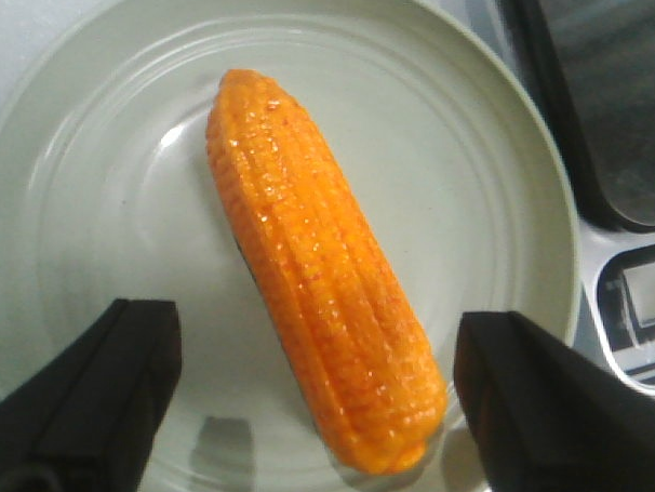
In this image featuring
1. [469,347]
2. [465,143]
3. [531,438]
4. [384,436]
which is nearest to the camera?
[531,438]

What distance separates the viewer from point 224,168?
0.169 metres

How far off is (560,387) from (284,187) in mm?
101

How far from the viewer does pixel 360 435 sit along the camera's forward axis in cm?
15.4

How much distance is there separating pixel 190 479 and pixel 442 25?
7.13 inches

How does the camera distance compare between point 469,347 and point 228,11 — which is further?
point 228,11

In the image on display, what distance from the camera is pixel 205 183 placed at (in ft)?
0.639

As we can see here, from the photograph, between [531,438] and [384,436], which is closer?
[531,438]

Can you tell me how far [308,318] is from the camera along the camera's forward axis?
0.156 m

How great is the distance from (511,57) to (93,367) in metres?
0.192

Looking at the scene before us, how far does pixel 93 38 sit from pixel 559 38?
167 millimetres

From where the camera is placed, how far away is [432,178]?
0.211 metres

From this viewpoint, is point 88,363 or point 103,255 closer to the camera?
point 88,363

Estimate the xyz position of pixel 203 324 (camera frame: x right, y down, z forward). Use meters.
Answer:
(-0.043, 0.027, 0.186)

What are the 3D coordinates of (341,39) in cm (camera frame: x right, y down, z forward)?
(0.5, -8.3, 21.0)

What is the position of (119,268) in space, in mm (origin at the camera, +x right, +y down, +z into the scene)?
(-72, 8, 184)

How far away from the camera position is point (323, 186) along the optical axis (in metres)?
0.167

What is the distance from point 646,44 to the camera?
0.203 meters

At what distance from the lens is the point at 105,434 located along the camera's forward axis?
0.074 meters

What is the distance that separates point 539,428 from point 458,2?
201 millimetres

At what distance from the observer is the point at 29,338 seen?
0.165 metres

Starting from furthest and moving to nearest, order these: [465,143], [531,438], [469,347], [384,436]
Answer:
[465,143]
[384,436]
[469,347]
[531,438]
